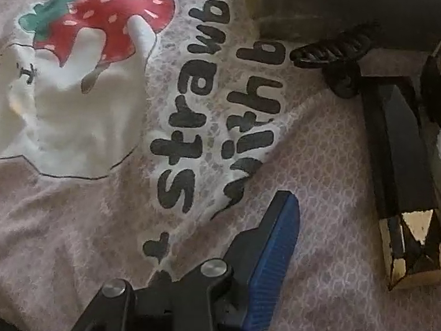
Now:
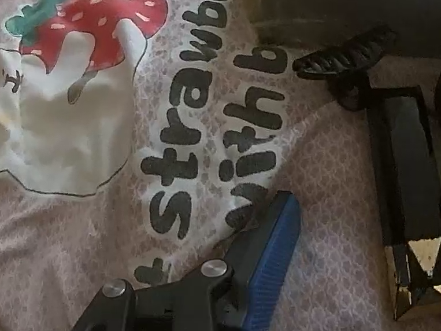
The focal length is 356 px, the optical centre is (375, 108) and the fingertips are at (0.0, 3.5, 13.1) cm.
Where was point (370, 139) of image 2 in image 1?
[363, 123]
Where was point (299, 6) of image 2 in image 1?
[297, 4]
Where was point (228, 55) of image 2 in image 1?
[230, 48]
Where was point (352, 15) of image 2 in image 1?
[346, 12]
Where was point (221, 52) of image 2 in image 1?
[224, 46]
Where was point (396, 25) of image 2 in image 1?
[386, 20]
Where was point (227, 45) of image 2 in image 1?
[230, 39]
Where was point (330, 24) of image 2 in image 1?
[327, 20]
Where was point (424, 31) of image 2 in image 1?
[414, 26]
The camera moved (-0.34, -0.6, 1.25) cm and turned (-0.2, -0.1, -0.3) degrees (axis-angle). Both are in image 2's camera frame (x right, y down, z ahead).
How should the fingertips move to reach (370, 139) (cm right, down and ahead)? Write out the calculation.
In image 1: (363, 123)
Lens distortion: small
With the camera's turn undone = (363, 123) rotated by (0.2, 0.1, 0.3) degrees = (364, 122)
Parallax in y = 122 - 139 = -17 px
Pixels from centre = 122 - 108 = 14 px
Depth = (focal length * move down - pixels from centre * move ahead) / parallax = (356 * (-0.6) - 14 * 1.25) / (-17) = (-213.6 - 17.5) / (-17) = -231.1 / (-17) = 13.6 cm
Right of the camera = (x - centre x) * depth / focal length = (370 - 375) * 13.6 / 356 = -0.2 cm
Down from the camera = (y - centre y) * depth / focal length = (139 - 108) * 13.6 / 356 = 1.2 cm
Offset = (right, down, depth) - fingertips = (-0.2, 1.2, 13.6) - (0.0, 3.5, 13.1) = (-0.2, -2.3, 0.5) cm
Between the fingers? no
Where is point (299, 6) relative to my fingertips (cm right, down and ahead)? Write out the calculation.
In image 1: (297, 4)
Lens distortion: small
With the camera's turn undone = (297, 4) rotated by (0.2, 0.1, 0.3) degrees = (298, 2)
Parallax in y = 2 - 6 = -4 px, too small to triangulate
Depth by eye ~ 13.6 cm
Right of the camera ~ -3.1 cm
Down from the camera ~ -4.1 cm
Offset = (right, down, depth) - fingertips = (-3.1, -4.1, 13.6) - (0.0, 3.5, 13.1) = (-3.1, -7.6, 0.5) cm
Between the fingers? no
